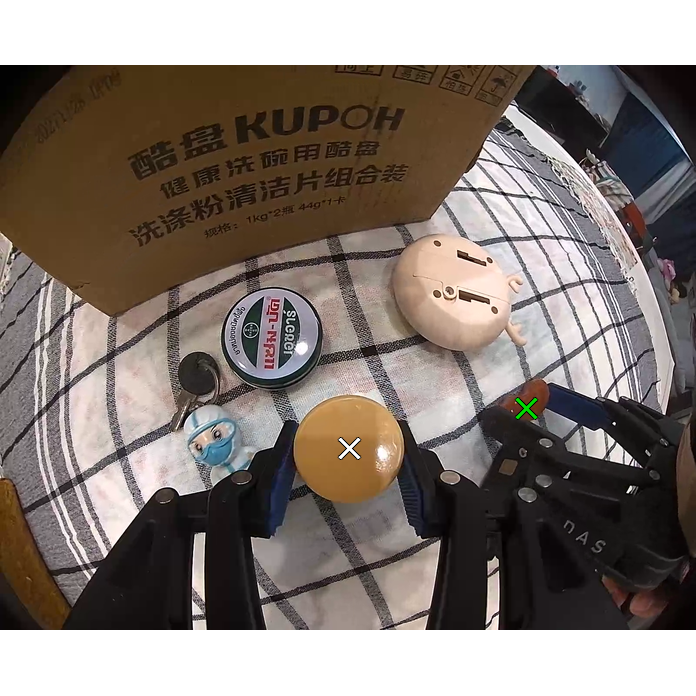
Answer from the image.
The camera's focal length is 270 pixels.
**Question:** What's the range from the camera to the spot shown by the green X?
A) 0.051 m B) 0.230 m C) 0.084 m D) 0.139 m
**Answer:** D

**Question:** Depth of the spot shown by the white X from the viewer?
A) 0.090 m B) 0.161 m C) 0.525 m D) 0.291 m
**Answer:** A

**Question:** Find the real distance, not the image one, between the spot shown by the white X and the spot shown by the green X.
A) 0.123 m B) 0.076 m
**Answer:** A

